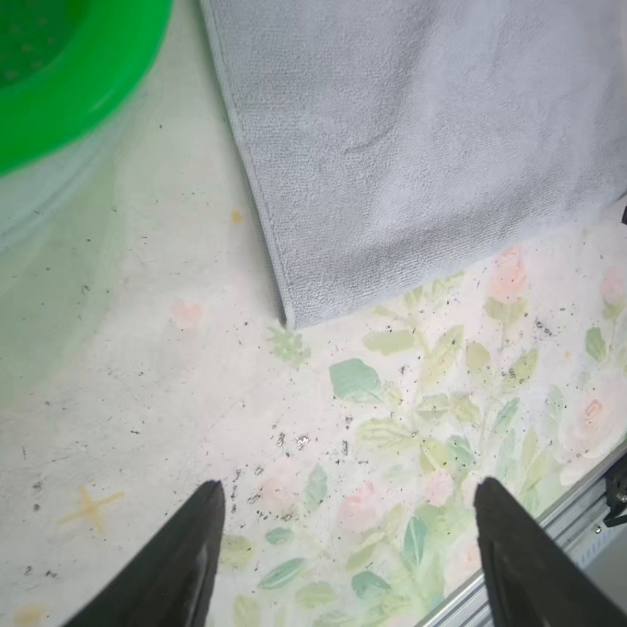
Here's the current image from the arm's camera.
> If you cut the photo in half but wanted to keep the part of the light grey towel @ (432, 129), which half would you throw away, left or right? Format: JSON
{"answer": "left"}
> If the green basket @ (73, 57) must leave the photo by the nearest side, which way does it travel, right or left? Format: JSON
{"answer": "left"}
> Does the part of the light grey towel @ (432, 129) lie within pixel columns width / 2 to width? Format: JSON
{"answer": "yes"}
